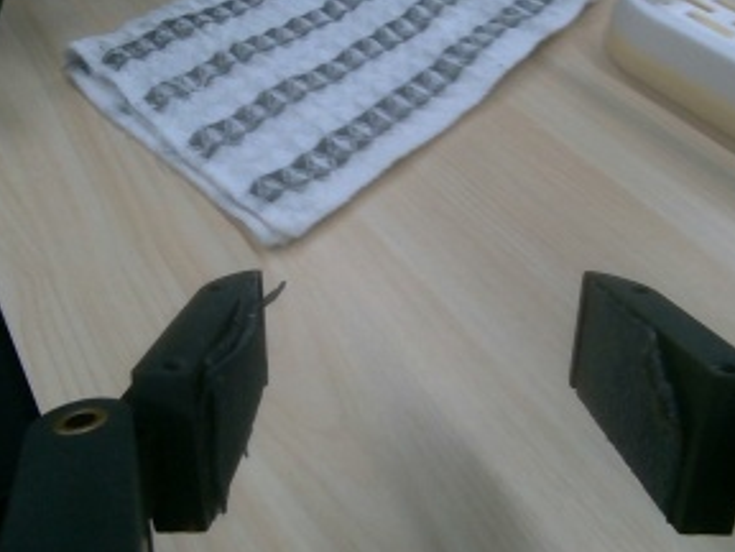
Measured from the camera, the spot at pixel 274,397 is 15.1cm away.
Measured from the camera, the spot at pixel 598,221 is 18.3cm away.
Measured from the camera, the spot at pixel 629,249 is 17.6cm away.
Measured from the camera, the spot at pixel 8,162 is 20.7cm away.
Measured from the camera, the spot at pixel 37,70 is 23.7cm away.
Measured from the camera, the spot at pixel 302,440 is 14.5cm away.
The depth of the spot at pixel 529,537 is 13.0cm.
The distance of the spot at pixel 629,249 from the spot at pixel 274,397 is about 11.9cm.
